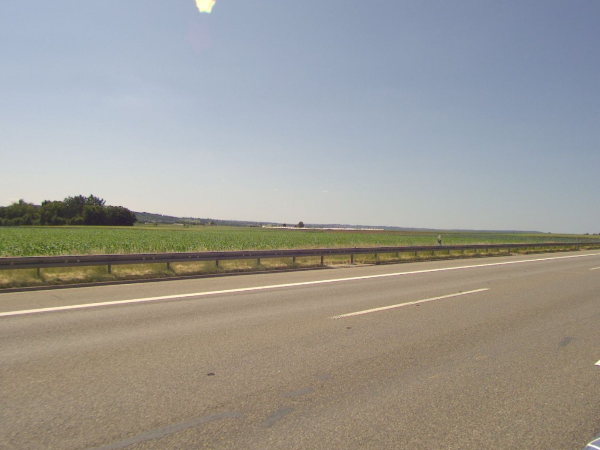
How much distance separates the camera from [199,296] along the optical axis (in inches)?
383

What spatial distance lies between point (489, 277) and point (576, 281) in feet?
7.96

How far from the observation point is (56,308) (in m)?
7.78

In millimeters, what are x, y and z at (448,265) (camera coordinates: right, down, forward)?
(6905, 1824, 20884)

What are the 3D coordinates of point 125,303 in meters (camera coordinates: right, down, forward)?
(-3.62, 1.56, 8.50)

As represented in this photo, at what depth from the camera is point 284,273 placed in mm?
15689

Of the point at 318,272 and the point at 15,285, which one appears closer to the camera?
the point at 15,285

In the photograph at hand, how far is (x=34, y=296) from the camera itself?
9268mm

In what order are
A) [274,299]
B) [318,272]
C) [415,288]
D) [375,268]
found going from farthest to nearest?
[375,268], [318,272], [415,288], [274,299]

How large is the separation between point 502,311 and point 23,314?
8895 mm

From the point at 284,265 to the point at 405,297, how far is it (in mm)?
7458

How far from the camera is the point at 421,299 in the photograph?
9938 mm

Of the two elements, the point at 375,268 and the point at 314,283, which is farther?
the point at 375,268

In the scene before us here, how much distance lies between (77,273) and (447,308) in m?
10.1

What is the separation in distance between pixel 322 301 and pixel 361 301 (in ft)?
2.81

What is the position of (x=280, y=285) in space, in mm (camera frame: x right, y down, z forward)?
(-576, 1636, 11996)

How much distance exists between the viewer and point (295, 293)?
10440mm

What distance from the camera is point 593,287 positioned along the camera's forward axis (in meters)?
12.8

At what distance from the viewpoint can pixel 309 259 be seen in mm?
20471

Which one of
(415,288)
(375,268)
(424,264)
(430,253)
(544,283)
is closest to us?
(415,288)

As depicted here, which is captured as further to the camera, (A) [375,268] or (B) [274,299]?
(A) [375,268]

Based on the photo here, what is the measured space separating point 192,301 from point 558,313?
7.18 meters

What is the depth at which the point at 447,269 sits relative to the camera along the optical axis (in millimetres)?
18302
